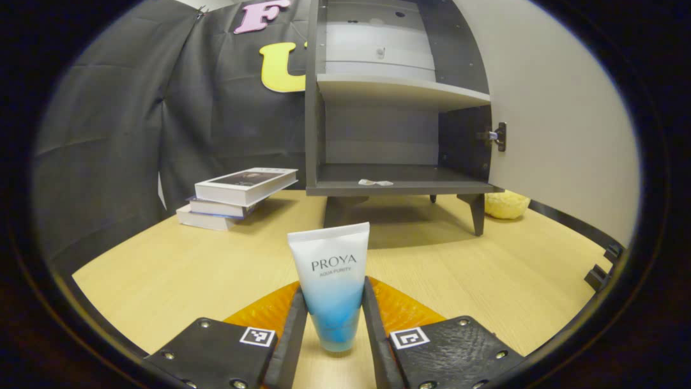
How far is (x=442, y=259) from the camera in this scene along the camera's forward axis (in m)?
0.097

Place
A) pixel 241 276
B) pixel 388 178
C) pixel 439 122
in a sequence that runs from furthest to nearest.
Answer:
pixel 439 122
pixel 388 178
pixel 241 276

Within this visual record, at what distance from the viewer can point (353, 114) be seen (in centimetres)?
15.2

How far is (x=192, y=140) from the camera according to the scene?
0.197m

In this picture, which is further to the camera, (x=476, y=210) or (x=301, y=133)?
(x=301, y=133)

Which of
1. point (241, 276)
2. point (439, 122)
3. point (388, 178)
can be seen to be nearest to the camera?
point (241, 276)

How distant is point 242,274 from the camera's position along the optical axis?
8.3cm

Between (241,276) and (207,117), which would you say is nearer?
(241,276)

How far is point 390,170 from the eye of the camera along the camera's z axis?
5.34 inches

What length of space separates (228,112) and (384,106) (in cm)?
18.1

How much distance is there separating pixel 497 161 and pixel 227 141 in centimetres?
25.8

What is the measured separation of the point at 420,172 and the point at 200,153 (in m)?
0.247

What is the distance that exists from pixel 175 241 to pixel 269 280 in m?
0.080

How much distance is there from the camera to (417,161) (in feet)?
0.550

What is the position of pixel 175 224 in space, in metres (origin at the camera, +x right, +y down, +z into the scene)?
(-0.133, 0.029, 0.119)

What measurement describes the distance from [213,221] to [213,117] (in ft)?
0.536

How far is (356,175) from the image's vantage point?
0.118m

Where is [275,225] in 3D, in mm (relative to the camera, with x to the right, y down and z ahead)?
(-50, 26, 138)

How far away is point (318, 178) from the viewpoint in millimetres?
107

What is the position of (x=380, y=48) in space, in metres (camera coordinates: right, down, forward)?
(0.035, -0.149, 0.139)

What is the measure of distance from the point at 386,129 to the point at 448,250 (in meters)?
0.114

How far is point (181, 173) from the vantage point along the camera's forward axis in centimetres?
20.6

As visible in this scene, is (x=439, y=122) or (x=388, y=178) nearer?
(x=388, y=178)
